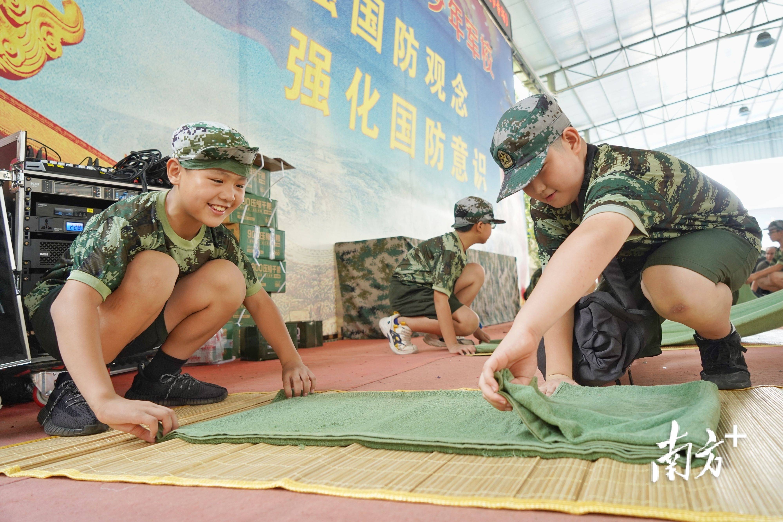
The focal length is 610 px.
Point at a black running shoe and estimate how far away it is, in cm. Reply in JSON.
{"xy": [174, 390], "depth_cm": 144.9}
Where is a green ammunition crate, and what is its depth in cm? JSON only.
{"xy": [260, 241], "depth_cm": 258.6}
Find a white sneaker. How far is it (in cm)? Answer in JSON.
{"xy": [440, 340], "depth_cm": 281.2}
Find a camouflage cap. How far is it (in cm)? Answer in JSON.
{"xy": [525, 140], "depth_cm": 120.1}
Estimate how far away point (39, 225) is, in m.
1.708
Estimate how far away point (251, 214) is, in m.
2.549
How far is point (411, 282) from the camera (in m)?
2.790
